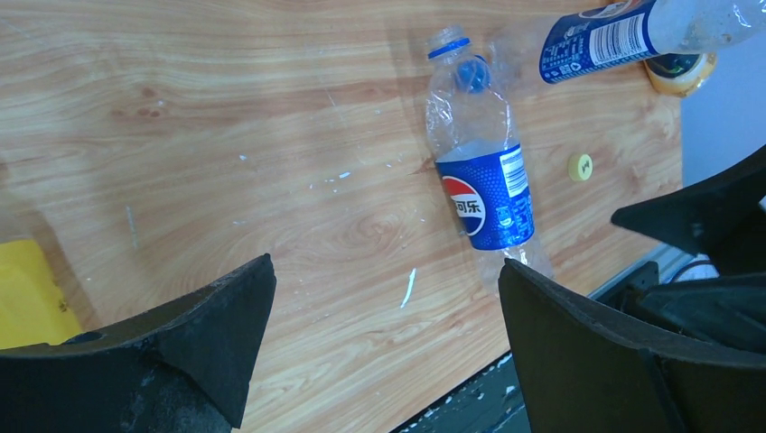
[request] Starting at the middle of the photo, does the path to the yellow bottle located at column 38, row 320 head towards or away from the left border? Answer in JSON.
[reply] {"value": "towards"}
[request] Measuring how far the label located at column 485, row 180 is from the yellow bottle located at column 38, row 320, with the tape's end hooked on the yellow bottle located at column 38, row 320, which way does the tape run across the photo: right or left? Answer in JSON.
[reply] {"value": "right"}
[request] Which of the label located at column 485, row 180 or the yellow bottle located at column 38, row 320 has the larger y coordinate if y increases upward in the image? Answer in JSON.
[reply] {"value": "the label"}
